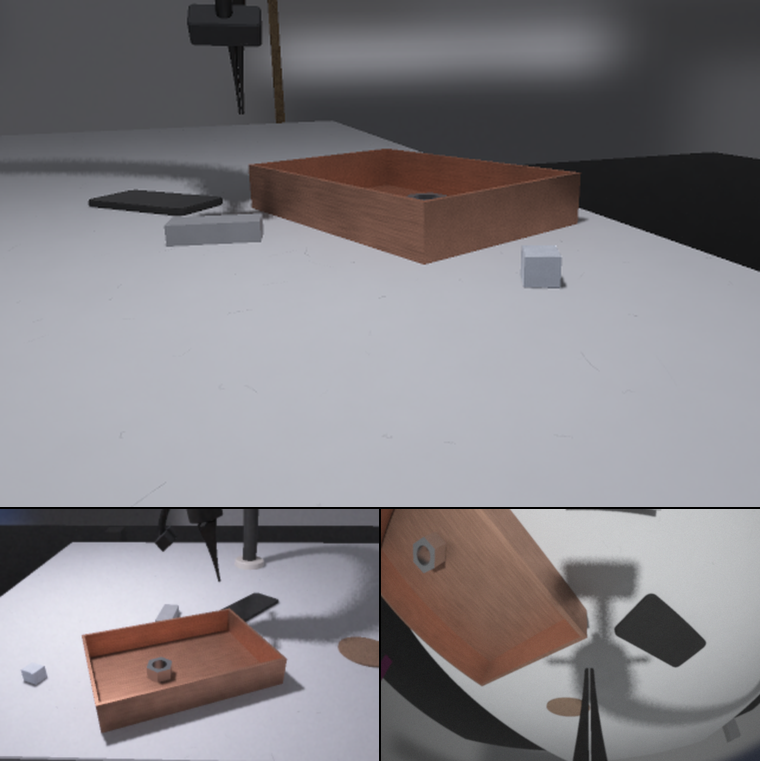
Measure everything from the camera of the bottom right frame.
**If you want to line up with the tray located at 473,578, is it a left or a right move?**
left

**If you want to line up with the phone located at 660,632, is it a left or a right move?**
right

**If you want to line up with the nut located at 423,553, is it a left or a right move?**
left

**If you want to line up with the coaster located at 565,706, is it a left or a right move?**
left

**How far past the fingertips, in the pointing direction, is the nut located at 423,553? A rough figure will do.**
7 cm

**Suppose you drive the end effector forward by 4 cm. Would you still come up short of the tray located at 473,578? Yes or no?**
yes

